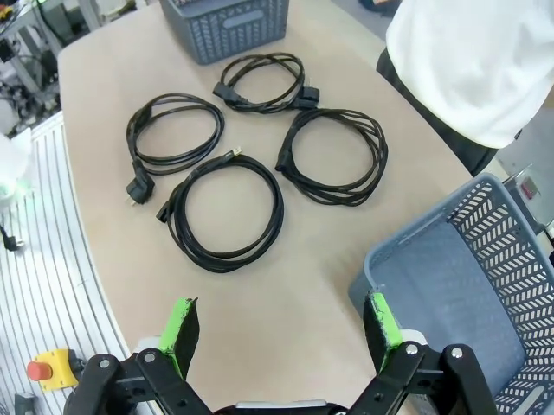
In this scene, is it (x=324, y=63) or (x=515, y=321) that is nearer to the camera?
(x=515, y=321)

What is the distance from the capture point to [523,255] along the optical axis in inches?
12.53

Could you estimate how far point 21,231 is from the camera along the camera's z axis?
1.889 ft

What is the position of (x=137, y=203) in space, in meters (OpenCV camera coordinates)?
(-0.215, -0.016, 0.448)

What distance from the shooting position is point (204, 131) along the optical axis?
0.498m

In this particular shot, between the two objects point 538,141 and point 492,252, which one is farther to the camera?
point 538,141

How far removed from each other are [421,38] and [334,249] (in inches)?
15.09

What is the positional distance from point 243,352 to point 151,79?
0.525 meters

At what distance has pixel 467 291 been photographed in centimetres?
39.2

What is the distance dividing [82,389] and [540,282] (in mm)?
465

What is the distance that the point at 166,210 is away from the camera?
1.403 ft

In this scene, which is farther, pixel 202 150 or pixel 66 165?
pixel 66 165

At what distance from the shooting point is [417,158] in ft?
1.580

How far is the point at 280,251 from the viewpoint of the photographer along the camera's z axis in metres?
0.420

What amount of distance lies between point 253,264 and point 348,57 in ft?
1.502

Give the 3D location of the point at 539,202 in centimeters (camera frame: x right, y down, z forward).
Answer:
(111.7, -4.8, 100.0)

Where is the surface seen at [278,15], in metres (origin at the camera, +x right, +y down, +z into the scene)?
(0.002, -0.391, 0.531)

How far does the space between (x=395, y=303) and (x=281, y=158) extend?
259 millimetres

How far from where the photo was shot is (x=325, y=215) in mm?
441

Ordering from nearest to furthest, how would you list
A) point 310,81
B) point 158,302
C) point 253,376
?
point 253,376 → point 158,302 → point 310,81

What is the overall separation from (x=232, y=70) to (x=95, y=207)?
0.354 metres

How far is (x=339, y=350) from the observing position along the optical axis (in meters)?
0.369

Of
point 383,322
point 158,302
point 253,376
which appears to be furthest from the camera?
point 158,302
